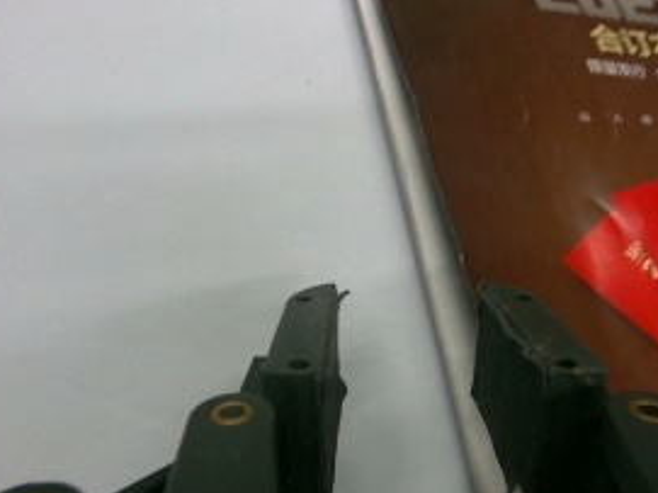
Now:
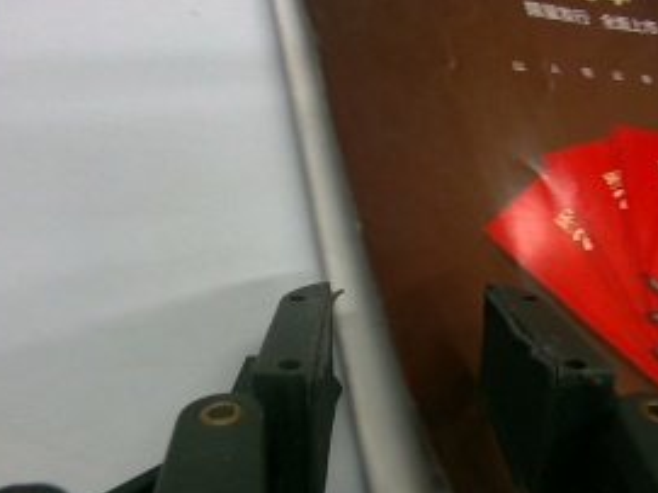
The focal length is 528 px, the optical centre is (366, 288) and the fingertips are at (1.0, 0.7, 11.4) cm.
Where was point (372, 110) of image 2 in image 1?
[463, 159]
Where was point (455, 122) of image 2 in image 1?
[533, 167]
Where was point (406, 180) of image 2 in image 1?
[494, 218]
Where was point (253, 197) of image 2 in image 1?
[362, 234]
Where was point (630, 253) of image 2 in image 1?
out of view
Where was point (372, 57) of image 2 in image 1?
[461, 113]
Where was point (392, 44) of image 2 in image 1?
[477, 102]
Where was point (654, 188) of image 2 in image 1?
out of view
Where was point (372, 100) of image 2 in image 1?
[463, 151]
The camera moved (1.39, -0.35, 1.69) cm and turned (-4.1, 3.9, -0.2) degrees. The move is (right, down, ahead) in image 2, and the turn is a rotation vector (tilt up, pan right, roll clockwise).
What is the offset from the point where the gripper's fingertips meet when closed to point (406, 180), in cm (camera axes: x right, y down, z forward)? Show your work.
Same point in image 1: (494, 218)
Lens distortion: small
Without the rotation = (494, 218) rotated by (4.1, -3.9, 0.2) degrees = (458, 181)
Shift in x = 458 - 406 = 52 px
Pixels from centre = 458 - 366 = 92 px
Depth = (focal length · move right - pixels from centre · move ahead) / shift = (528 · 1.39 - 92 · 1.69) / 52 = (733.92 - 155.48) / 52 = 578.44 / 52 = 11.1 cm
Right of the camera = (x - centre x) · depth / focal length = (406 - 366) · 11.1 / 528 = 0.8 cm
Down from the camera = (y - centre y) · depth / focal length = (180 - 288) · 11.1 / 528 = -2.3 cm
From the fingertips = (right, down, depth) - fingertips = (0.8, -2.3, 11.1) - (1.0, 0.7, 11.4) = (-0.2, -3.0, -0.3) cm
Is that point where the fingertips would close? no
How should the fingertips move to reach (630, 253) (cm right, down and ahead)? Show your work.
Same point in image 1: out of view, so can't triangulate
Estimated depth ≈ 13.8 cm
Right of the camera = (x - centre x) · depth / focal length = (630 - 366) · 13.8 / 528 = 6.9 cm
Down from the camera = (y - centre y) · depth / focal length = (253 - 288) · 13.8 / 528 = -0.9 cm
From the fingertips = (right, down, depth) - fingertips = (6.9, -0.9, 13.8) - (1.0, 0.7, 11.4) = (5.9, -1.6, 2.4) cm
Is that point where the fingertips would close? no
